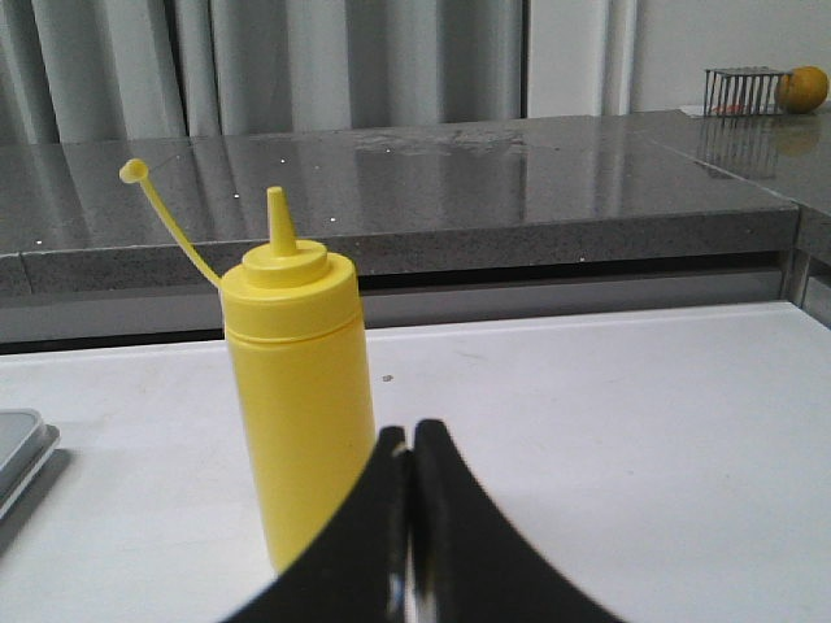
Query: Looking at the image, how far left or right of the fingertips is the tall yellow plastic squeeze bottle @ x=292, y=312?
Result: 5.4 centimetres left to line up with the tall yellow plastic squeeze bottle @ x=292, y=312.
